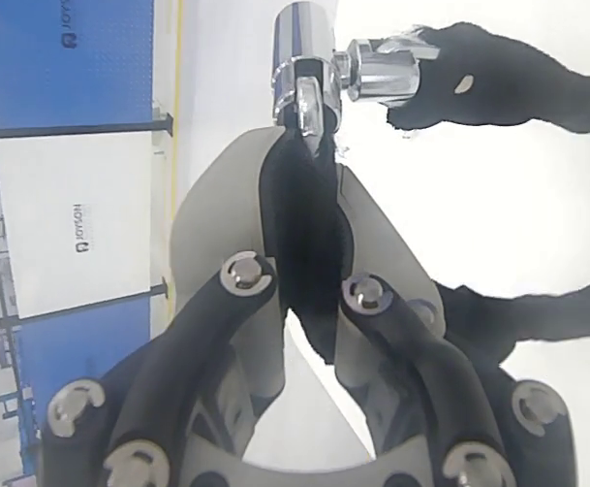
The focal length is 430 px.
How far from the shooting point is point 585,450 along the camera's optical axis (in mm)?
327

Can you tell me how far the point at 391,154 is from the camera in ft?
1.422

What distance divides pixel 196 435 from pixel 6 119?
2967 millimetres

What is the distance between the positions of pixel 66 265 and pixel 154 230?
610 millimetres

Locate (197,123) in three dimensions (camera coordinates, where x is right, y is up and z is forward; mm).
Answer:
(-569, 721, 2447)

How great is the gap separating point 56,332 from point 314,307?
3590 mm

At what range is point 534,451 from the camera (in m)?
0.071

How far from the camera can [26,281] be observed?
10.126 feet

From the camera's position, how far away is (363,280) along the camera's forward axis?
93mm

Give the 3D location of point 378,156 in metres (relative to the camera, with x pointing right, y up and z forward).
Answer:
(0.090, 0.097, 0.450)

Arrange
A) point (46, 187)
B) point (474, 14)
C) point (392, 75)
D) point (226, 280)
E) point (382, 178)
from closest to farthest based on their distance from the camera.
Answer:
1. point (226, 280)
2. point (392, 75)
3. point (474, 14)
4. point (382, 178)
5. point (46, 187)

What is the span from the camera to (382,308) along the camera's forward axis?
0.293 ft

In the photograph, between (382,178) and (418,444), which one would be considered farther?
(382,178)

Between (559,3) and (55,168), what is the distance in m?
3.004

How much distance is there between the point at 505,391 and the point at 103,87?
285.6 centimetres

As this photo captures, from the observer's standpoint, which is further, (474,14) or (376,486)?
(474,14)

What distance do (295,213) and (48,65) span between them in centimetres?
279.8

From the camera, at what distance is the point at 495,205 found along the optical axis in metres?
0.345

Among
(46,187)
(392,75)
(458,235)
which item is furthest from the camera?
(46,187)

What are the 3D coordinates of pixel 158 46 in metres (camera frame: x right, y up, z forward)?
(-0.829, 1.216, 2.476)

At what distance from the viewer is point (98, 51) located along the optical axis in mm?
2366

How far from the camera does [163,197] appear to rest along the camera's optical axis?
3130mm

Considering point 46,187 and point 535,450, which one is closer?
point 535,450
